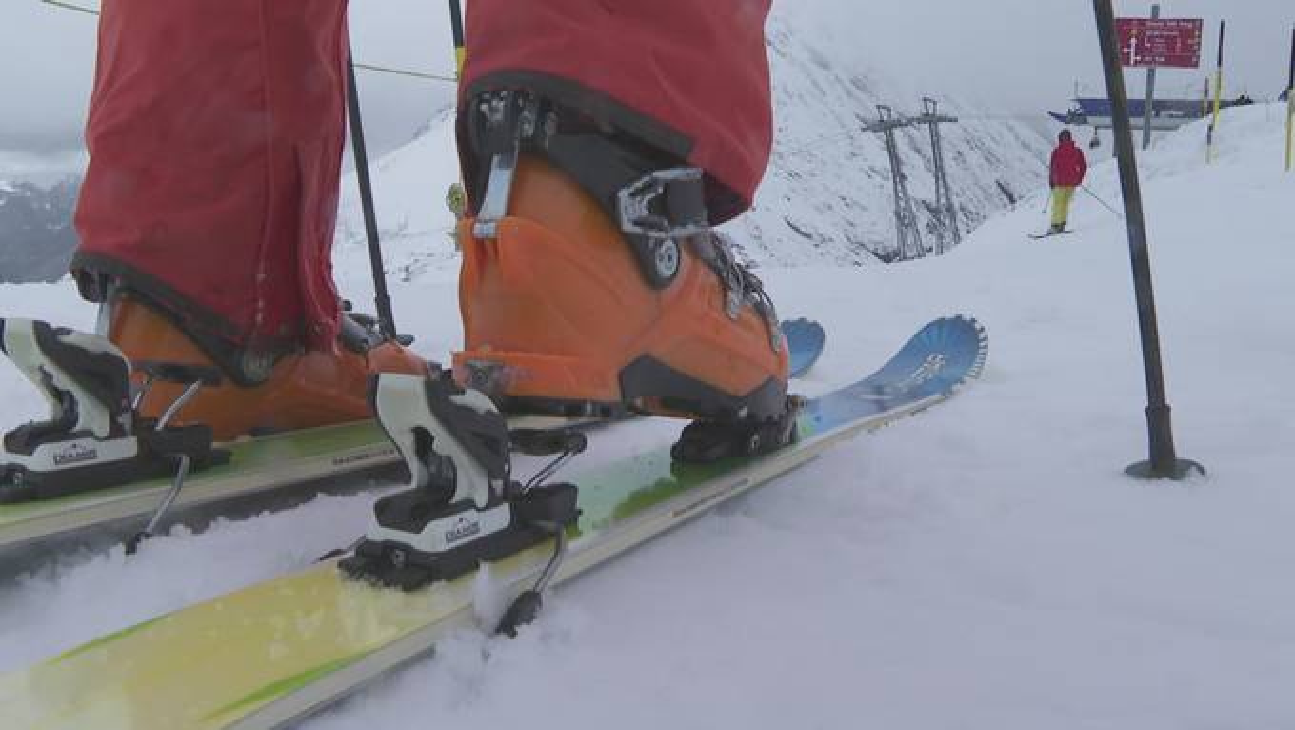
Prompt: How far into the scene is the orange ski boot seen at (617, 319), counting from the camera? Measure in cm. No need to be exact. Return JSON.
Response: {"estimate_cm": 98}

Prompt: Next, the distance between the ski binding heel piece seen at (450, 488) and the orange ski boot seen at (617, 319). Measure in cm. No need to be exact. Return JSON.
Response: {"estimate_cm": 18}

Prompt: The ski binding heel piece seen at (450, 488) is less than 60 centimetres from camera, true? Return JSON.
Response: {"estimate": false}

Prompt: Report the depth value at the surface at (197, 351). Measure in cm. No need to be exact. Return JSON.
Response: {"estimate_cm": 107}

